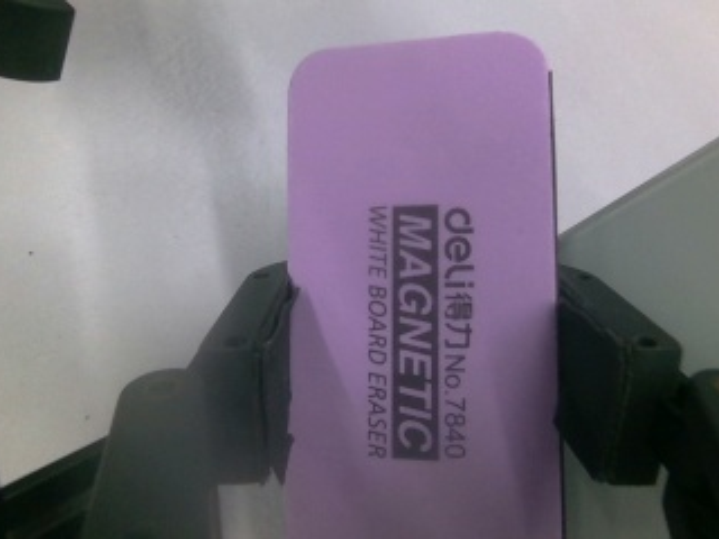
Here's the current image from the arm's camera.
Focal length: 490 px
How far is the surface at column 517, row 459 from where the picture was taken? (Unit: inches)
Maybe 3.0 inches.
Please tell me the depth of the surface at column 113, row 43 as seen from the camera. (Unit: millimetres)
I'd estimate 171 millimetres.
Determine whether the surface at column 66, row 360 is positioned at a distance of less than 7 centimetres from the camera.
No.
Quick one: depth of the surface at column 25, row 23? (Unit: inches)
Somewhere near 2.8 inches.
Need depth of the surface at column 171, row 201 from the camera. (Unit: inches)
Close to 5.9 inches.
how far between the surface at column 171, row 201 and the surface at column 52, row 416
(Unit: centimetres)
Just about 6.6 centimetres.
